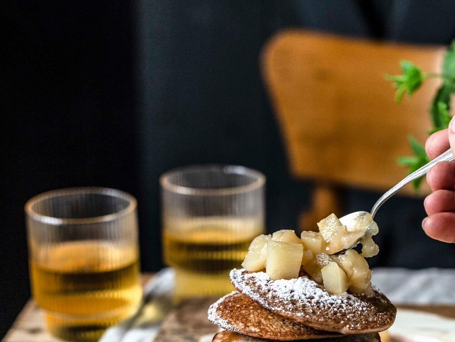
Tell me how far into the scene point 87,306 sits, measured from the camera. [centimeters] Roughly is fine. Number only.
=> 86
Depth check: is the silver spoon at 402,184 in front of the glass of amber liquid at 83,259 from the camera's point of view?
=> Yep.
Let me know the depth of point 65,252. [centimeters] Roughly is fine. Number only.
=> 85
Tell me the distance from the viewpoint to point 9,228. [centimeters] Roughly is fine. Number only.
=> 111
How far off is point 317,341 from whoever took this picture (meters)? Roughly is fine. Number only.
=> 0.66
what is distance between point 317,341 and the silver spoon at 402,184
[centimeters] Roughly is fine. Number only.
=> 10
